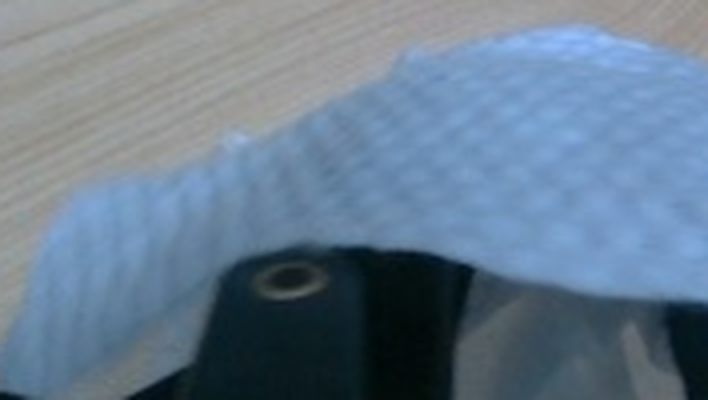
Say the depth of the point at [66, 394]. Roughly is fine. Say it as you would aloud.
Answer:
five inches
From the camera, how far is the point at [130, 134]? Roughly is fine. Say it as you would aloud.
Answer:
seven inches
What distance separates the point at [174, 222] from the camera? Roughly is fine. Say it as you would aloud.
Answer:
five inches
Say which is nearer to the lens: the point at [86, 318] or the point at [158, 118].
Answer:
the point at [86, 318]
Camera distance of the point at [486, 10]? Roughly is fine. Say it as you would aloud.
Answer:
eight inches
